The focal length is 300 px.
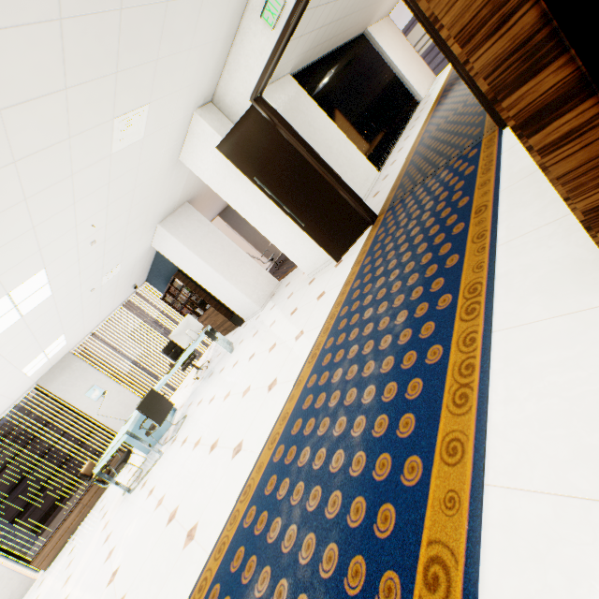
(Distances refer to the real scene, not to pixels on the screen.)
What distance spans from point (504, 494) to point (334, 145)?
6.90 meters

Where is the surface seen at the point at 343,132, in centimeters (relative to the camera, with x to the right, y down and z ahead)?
(107, -409, 733)

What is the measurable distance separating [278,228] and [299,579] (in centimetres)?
452

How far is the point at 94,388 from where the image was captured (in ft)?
26.8

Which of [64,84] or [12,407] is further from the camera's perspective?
[12,407]

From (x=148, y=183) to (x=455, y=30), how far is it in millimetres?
4849

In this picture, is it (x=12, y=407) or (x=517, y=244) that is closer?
(x=517, y=244)

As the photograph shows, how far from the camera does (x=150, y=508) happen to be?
387 cm

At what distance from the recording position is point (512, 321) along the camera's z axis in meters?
1.51

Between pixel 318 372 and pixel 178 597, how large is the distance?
189 cm

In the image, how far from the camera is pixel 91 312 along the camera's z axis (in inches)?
283

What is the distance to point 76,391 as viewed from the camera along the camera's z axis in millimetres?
7973

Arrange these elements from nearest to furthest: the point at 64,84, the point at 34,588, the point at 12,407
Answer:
the point at 64,84 < the point at 34,588 < the point at 12,407

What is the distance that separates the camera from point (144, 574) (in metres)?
2.76

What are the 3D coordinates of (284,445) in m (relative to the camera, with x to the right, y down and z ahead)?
(-0.11, 1.15, 2.36)

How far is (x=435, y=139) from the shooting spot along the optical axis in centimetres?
525

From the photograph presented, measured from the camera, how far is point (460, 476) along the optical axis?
3.92 ft

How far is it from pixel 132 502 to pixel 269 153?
5.77 m

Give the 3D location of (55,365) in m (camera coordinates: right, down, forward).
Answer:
(-6.45, 1.75, 7.93)

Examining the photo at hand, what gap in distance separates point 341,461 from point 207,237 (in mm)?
6366

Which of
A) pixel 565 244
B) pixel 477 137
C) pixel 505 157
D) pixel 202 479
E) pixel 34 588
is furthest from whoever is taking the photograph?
pixel 34 588

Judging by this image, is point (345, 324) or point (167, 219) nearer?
point (345, 324)

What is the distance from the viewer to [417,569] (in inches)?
43.1
